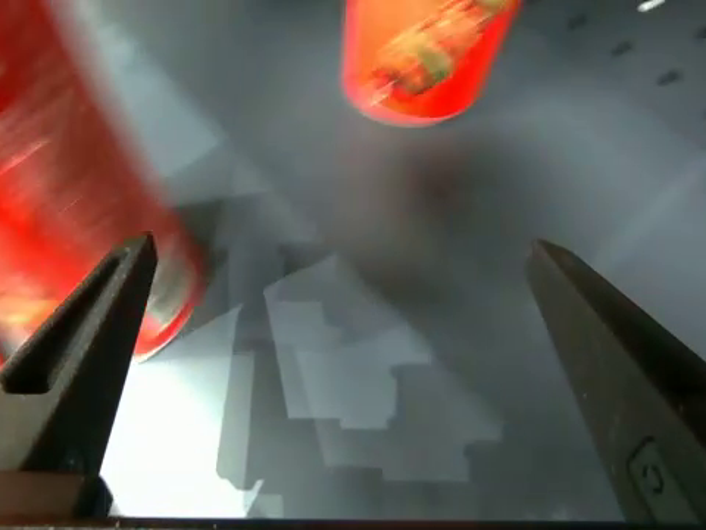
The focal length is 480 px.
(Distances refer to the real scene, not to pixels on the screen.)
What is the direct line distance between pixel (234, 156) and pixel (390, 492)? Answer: Approximately 16.5 cm.
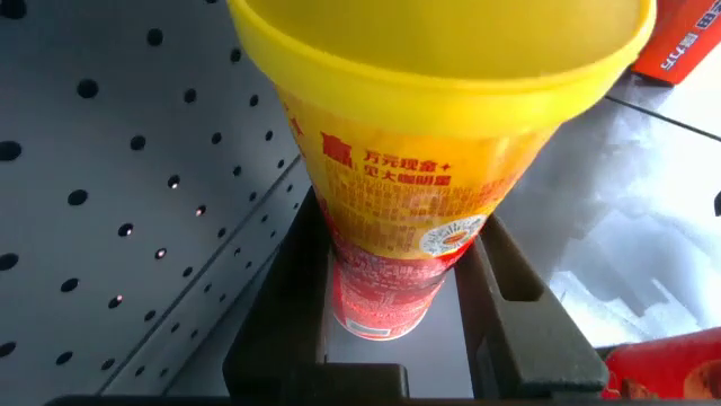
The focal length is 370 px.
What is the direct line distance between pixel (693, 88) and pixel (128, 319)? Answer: Approximately 44.2 cm.
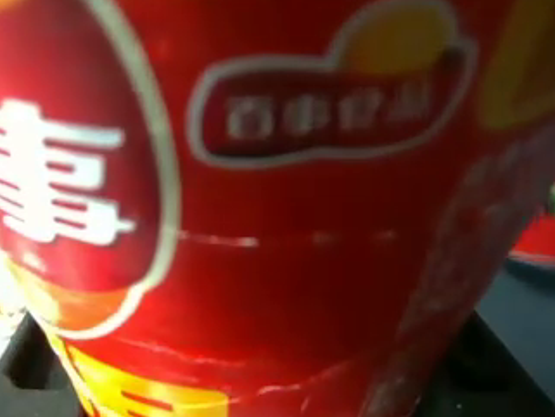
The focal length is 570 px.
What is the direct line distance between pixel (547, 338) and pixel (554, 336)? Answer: Approximately 0.3 cm.
